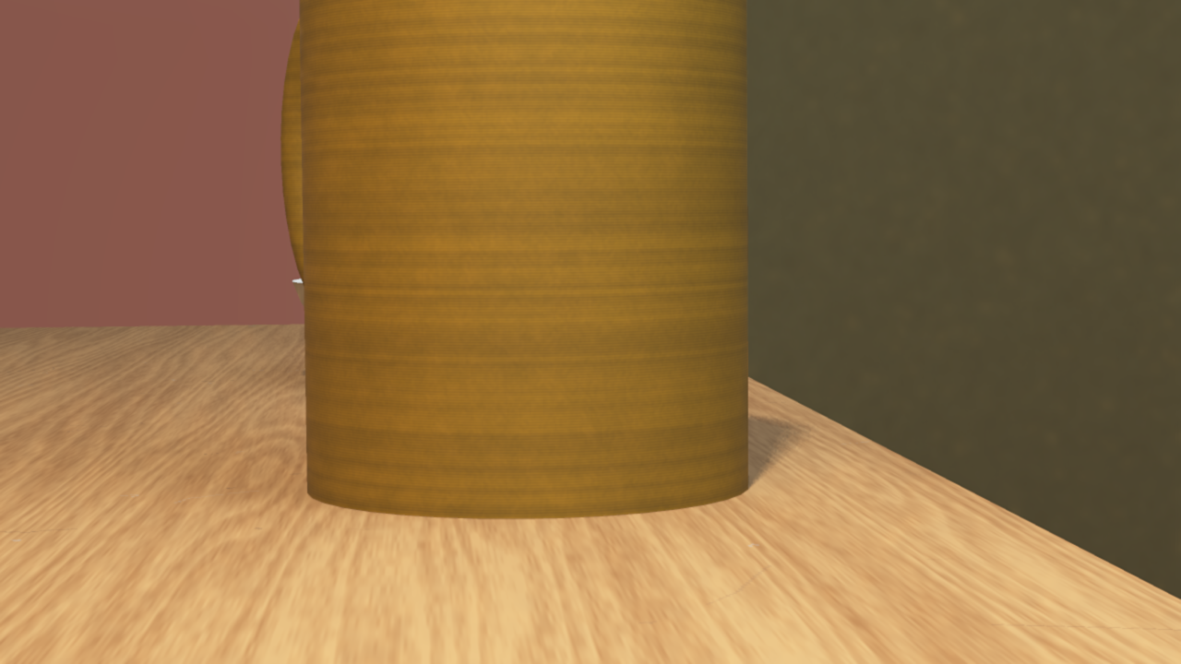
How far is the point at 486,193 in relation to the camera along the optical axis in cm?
31.8

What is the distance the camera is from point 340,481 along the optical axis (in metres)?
0.334

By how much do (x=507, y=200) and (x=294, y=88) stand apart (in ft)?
0.325

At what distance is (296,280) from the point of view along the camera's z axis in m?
0.579

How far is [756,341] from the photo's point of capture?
4.620 m

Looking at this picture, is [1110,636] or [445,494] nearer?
[1110,636]

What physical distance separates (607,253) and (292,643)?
0.354 feet

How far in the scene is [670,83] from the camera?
324 millimetres

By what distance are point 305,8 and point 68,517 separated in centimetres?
9.0

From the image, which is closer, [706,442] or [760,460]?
[706,442]

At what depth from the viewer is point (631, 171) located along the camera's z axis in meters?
0.321

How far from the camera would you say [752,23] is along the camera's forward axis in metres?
4.585

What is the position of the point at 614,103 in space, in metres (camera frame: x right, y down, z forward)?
(0.004, -0.035, 0.319)

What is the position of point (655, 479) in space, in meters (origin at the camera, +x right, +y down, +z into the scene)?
(0.010, 0.023, 0.326)

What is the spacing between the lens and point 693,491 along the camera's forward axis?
33.1 cm

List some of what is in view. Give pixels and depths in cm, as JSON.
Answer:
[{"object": "mug", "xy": [521, 254], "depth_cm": 31.8}]

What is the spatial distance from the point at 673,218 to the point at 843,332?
161.77 inches
